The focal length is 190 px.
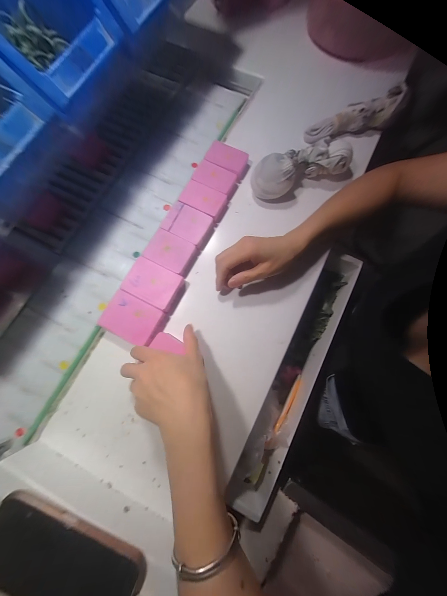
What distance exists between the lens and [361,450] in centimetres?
34.9

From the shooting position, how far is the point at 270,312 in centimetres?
29.6

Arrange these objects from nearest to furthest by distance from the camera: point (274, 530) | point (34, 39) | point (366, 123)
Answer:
point (34, 39) < point (274, 530) < point (366, 123)

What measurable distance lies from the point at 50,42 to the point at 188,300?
0.352 metres

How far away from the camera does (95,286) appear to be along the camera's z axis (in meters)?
0.299

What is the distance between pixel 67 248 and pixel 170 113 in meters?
0.318

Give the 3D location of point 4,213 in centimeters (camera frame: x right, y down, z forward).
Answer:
(-25.8, -9.9, 22.7)

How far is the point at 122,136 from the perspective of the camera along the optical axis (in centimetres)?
36.4

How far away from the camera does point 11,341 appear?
281mm

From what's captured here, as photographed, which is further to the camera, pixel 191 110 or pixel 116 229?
pixel 191 110

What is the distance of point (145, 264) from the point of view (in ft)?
0.961

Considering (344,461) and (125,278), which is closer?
(125,278)

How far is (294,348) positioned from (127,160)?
1.544ft

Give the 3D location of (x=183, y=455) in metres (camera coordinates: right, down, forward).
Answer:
(-0.035, 0.137, 0.168)

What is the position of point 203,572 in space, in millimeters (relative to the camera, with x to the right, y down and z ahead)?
(-15, 199, 139)

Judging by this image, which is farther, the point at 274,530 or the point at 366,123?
the point at 366,123

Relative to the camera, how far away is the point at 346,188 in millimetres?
300

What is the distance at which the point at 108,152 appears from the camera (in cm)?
35.8

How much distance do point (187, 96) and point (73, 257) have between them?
0.379m

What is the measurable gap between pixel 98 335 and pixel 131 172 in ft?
0.941

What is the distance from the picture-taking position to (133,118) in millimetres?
373

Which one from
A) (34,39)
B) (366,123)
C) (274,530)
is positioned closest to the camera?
(34,39)

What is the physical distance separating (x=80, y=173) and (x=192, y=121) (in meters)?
0.227
